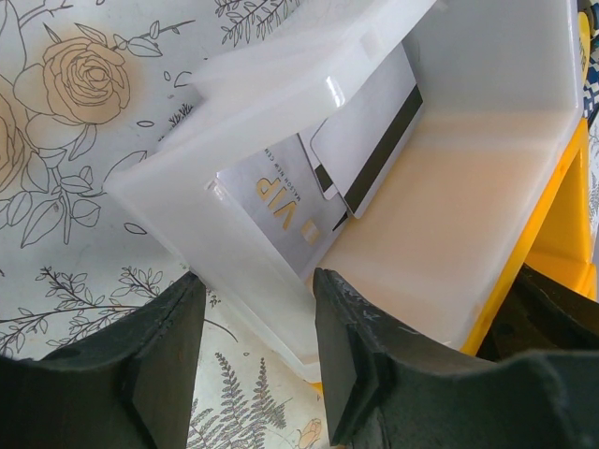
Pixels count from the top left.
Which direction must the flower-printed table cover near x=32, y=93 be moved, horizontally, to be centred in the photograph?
right
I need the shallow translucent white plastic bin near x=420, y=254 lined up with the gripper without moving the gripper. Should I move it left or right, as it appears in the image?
left
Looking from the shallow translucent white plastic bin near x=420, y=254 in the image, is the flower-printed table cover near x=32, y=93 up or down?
up
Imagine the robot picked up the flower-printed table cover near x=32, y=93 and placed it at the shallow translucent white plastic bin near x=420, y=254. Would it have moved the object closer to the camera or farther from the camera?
farther
